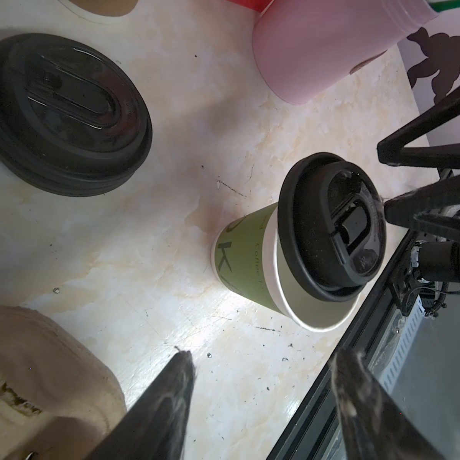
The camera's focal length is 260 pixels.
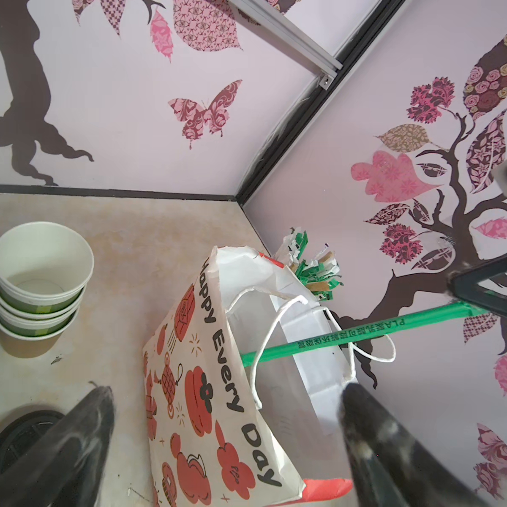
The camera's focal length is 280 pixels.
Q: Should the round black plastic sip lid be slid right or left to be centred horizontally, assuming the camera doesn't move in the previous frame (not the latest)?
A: right
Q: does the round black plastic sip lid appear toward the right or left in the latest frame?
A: left
